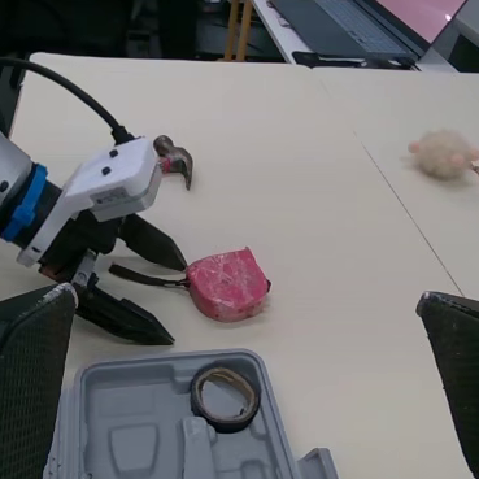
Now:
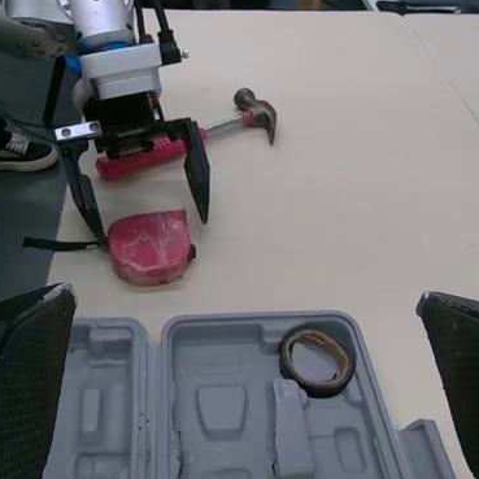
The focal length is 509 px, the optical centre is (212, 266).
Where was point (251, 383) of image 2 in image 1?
[162, 422]
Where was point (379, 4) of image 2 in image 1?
[295, 54]
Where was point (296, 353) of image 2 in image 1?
[206, 391]
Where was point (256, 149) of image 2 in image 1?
[173, 194]
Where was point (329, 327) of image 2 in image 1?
[236, 365]
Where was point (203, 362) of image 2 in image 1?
[116, 404]
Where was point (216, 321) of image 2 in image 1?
[129, 363]
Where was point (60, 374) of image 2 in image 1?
on the gripper
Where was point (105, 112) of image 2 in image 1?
moved
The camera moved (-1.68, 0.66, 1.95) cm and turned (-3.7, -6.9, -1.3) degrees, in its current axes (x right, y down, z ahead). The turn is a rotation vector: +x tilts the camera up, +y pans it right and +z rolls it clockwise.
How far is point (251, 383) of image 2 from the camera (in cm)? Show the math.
Same point in image 1: (162, 422)
Lens distortion: small
With the camera's turn undone = (162, 422) rotated by (3.7, 6.9, 1.3) degrees = (221, 386)
Shift in x = 221 − 251 = -30 px
Pixels from centre = 221 − 212 = 9 px
Depth = (focal length × move right − pixels from centre × move ahead) / shift = (509 × (-1.68) − 9 × 1.95) / (-30) = (-855.12 − 17.55) / (-30) = -872.67 / (-30) = 29.1 cm
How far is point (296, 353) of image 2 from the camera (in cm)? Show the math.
Same point in image 1: (206, 391)
Lens distortion: small
With the camera's turn undone = (206, 391) rotated by (3.7, 6.9, 1.3) degrees = (265, 358)
Shift in x = 265 − 296 = -31 px
Pixels from centre = 265 − 212 = 53 px
Depth = (focal length × move right − pixels from centre × move ahead) / shift = (509 × (-1.68) − 53 × 1.95) / (-31) = (-855.12 − 103.35) / (-31) = -958.47 / (-31) = 30.9 cm
